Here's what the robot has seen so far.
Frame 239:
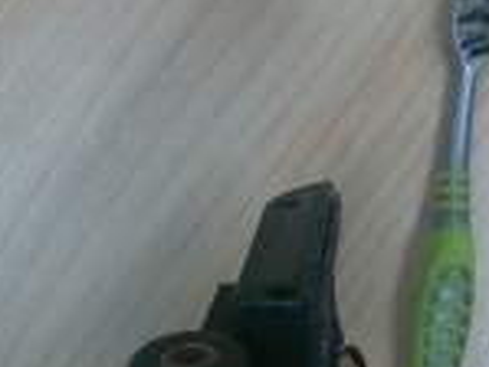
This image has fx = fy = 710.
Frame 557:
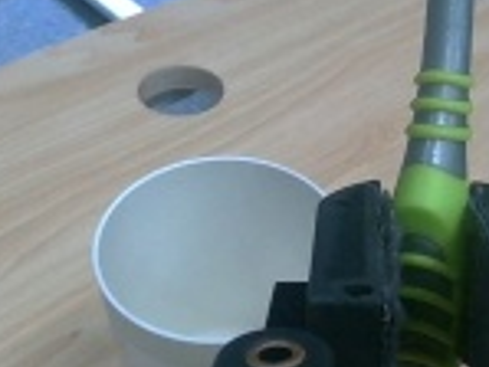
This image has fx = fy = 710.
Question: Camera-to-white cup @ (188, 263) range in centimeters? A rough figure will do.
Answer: 26

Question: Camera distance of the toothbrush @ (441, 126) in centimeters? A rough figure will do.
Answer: 10

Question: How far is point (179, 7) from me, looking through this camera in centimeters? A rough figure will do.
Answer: 50

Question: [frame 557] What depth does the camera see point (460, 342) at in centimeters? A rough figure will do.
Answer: 10

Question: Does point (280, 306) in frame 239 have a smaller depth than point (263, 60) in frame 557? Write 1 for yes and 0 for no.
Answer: 1

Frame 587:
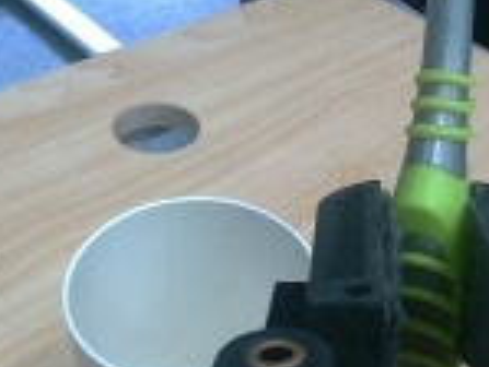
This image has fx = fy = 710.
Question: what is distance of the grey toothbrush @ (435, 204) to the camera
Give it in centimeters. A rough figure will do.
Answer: 10

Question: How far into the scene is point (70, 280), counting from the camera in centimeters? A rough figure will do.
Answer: 21

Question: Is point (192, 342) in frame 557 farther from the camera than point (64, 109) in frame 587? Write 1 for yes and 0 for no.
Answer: 0

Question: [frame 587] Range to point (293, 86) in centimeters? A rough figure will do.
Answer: 48

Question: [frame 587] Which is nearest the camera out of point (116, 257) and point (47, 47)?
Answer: point (116, 257)

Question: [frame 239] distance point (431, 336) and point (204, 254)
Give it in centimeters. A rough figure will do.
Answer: 6

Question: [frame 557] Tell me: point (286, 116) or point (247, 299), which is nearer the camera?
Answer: point (247, 299)

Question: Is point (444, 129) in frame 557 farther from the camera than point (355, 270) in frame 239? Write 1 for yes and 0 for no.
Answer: 0

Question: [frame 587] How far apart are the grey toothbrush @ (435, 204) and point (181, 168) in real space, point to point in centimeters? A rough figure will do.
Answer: 32

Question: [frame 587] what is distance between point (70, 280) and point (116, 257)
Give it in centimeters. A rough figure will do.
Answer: 3

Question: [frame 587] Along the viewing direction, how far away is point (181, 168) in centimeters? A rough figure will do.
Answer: 41

